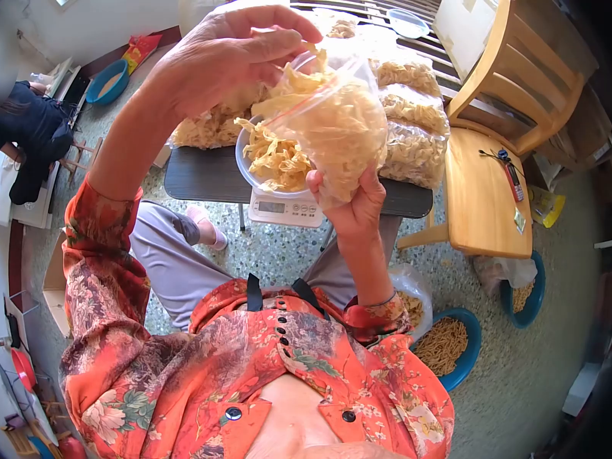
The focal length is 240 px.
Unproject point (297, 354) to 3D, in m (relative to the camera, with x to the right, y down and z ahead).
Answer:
(-0.007, 0.147, 0.250)

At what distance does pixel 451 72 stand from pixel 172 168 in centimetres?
102.9

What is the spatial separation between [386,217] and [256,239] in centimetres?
60.6

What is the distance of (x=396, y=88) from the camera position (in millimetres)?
354

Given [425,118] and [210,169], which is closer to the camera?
[425,118]

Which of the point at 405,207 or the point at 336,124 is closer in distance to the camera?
the point at 336,124

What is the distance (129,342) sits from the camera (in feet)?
0.481

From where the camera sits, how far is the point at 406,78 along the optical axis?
0.358 metres

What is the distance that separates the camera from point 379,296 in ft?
1.111

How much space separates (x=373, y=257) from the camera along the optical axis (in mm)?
313

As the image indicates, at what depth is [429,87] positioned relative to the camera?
1.187ft

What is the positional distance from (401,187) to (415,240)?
0.423 meters

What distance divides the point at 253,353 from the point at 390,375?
17.2cm

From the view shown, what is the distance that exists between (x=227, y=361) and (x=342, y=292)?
306mm

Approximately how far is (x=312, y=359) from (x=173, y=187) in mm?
427

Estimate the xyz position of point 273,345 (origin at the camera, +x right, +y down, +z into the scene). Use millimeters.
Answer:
(-36, 134, 248)

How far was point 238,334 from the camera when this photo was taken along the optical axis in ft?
0.961

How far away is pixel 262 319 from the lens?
1.071 ft

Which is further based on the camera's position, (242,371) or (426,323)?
(426,323)

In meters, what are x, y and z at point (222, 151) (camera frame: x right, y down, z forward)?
(-0.176, -0.166, 0.459)

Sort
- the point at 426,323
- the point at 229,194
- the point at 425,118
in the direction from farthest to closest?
the point at 426,323
the point at 229,194
the point at 425,118

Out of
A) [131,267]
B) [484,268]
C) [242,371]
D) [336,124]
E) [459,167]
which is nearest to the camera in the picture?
[336,124]

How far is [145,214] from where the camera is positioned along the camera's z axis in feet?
1.502
